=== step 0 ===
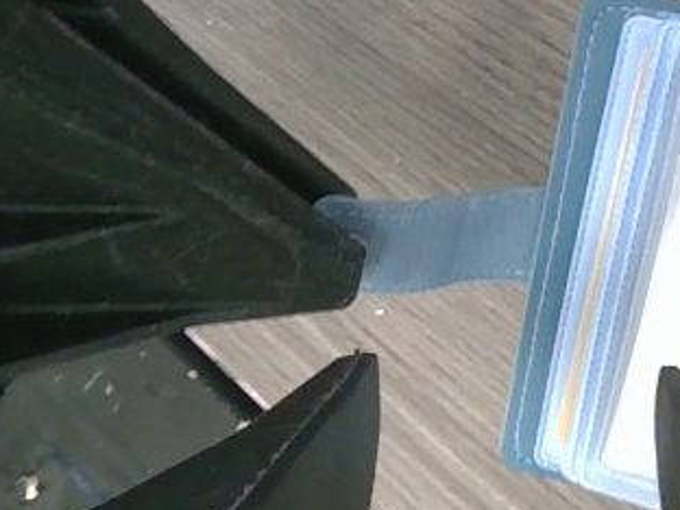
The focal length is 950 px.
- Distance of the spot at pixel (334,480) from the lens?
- 0.125 metres
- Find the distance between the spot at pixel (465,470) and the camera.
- 0.234 metres
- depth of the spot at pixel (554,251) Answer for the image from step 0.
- 0.183 metres
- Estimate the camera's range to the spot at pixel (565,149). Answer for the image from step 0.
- 0.178 metres
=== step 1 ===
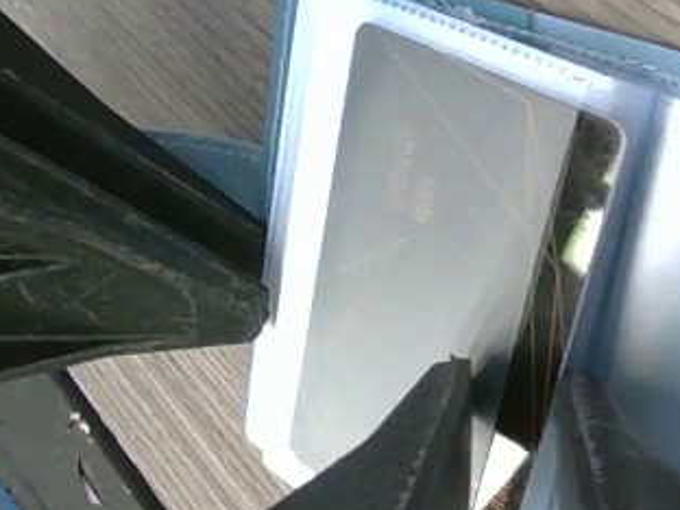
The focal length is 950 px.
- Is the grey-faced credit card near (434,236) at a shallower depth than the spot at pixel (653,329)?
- no
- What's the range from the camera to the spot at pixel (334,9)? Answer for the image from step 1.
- 0.164 metres
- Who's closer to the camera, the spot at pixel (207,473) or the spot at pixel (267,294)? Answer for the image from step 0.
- the spot at pixel (207,473)
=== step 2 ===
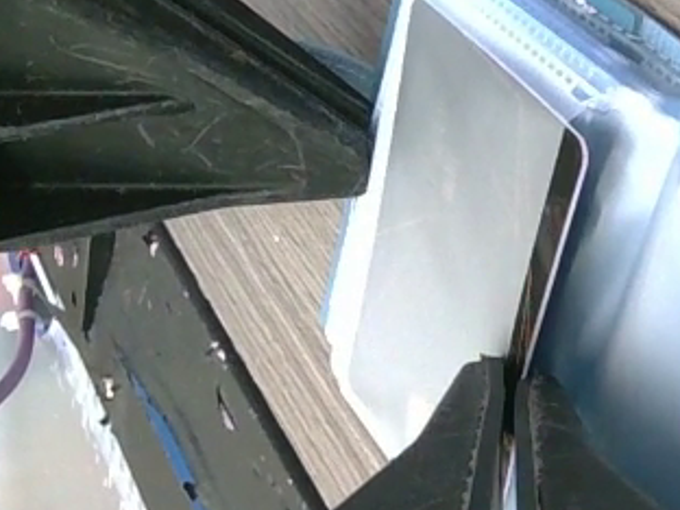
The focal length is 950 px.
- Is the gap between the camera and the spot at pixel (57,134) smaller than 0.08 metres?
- no
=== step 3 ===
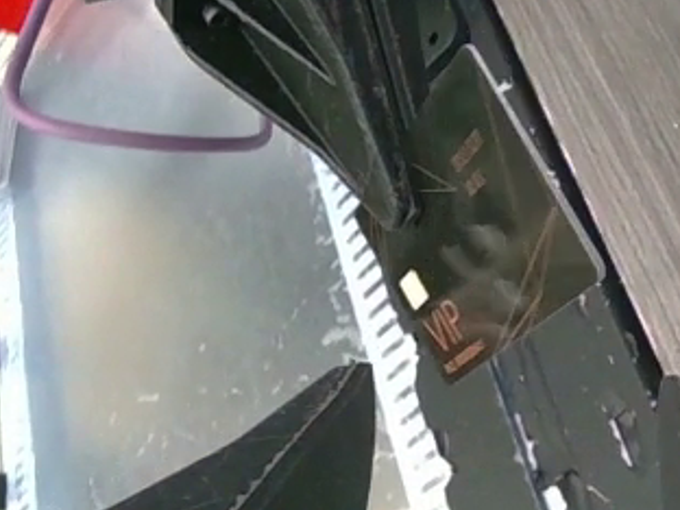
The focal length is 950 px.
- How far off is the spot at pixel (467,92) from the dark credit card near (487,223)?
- 0.029 metres
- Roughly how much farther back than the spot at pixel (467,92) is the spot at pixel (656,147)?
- 0.134 metres
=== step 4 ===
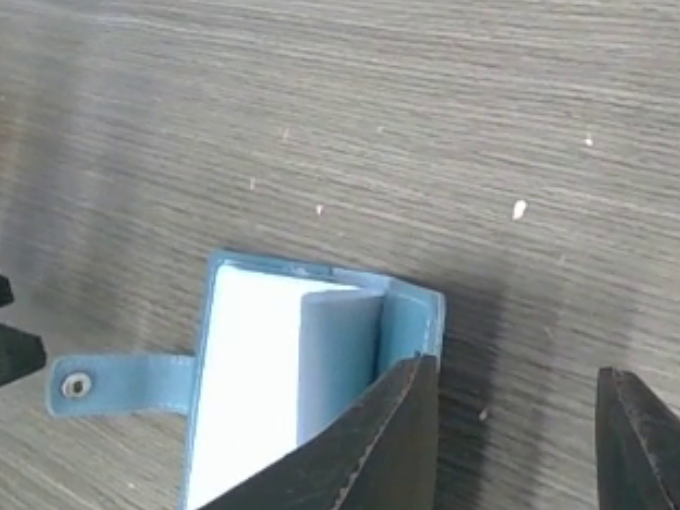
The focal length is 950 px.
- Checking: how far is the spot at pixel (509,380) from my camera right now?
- 0.273 metres
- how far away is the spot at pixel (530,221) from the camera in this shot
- 0.272 metres
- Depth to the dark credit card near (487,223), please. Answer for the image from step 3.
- 0.201 metres
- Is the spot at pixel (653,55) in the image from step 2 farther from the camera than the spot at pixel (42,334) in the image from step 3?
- no
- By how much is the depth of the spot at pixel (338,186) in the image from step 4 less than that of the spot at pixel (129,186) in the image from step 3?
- 0.344 metres
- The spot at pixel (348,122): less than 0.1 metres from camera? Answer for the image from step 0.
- no
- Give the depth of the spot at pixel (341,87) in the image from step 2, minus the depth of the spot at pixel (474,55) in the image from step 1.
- 0.036 metres
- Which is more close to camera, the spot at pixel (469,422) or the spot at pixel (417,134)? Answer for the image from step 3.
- the spot at pixel (417,134)
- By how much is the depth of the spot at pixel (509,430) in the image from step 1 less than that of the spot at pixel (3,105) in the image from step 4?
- 0.318 metres
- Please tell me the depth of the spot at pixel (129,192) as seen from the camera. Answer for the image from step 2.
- 0.188 metres
